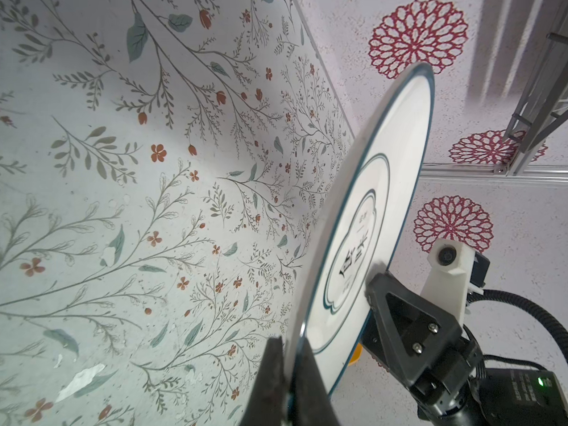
Pixel (x=17, y=201) appears at a camera distance of 164 mm.
From the lens, pixel (x=378, y=214) is about 167 mm away.
Looking through the camera, pixel (x=407, y=56) is about 490 mm away.
Comparing pixel (x=183, y=194) and pixel (x=278, y=400), the smaller distance from the camera belongs to pixel (x=278, y=400).
In this image, the depth of pixel (x=291, y=127) is roughly 428 mm.
